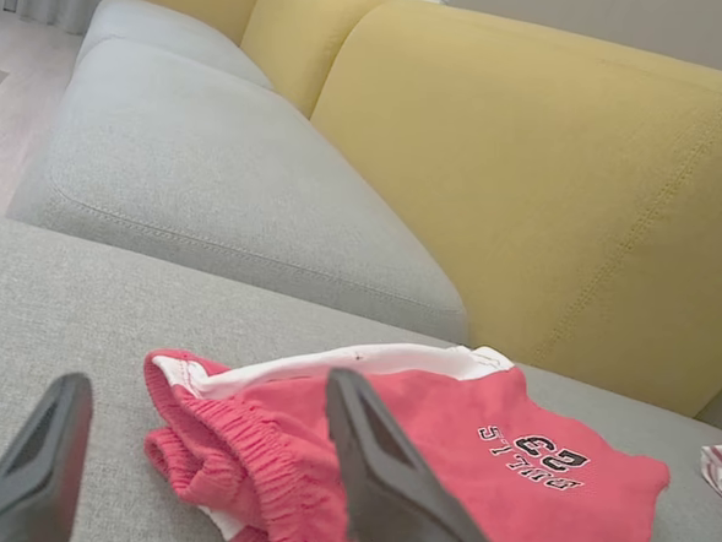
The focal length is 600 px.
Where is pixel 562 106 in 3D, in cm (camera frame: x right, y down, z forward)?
(24.6, -20.6, 86.9)

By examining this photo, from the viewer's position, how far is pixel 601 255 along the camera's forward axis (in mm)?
751

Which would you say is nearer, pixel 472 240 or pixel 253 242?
pixel 253 242

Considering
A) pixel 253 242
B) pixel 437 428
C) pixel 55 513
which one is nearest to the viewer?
pixel 55 513

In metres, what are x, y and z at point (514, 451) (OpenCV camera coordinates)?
(0.089, 0.108, 0.380)

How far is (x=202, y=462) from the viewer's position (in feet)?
0.72

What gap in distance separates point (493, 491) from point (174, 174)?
509mm

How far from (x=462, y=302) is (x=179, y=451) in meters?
0.70

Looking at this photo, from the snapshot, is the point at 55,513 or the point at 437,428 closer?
the point at 55,513

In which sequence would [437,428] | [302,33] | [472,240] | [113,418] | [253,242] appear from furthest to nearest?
[302,33] > [472,240] > [253,242] > [437,428] > [113,418]

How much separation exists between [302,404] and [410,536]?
0.19 metres

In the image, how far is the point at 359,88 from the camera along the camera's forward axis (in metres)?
1.44

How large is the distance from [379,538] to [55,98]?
7.627 ft

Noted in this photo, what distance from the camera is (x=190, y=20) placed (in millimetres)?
2447

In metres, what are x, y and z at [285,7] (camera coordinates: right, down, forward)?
(-0.273, -0.927, 2.217)

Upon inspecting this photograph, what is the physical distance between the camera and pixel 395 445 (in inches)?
3.40

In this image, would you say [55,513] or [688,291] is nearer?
[55,513]

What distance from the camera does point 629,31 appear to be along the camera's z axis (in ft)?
4.24

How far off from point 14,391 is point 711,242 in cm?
72.7

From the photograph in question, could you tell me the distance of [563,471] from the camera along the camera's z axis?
37.5 centimetres

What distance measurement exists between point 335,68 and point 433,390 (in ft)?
4.53

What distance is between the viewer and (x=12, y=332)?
0.28 metres

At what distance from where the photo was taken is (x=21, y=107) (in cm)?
179.2
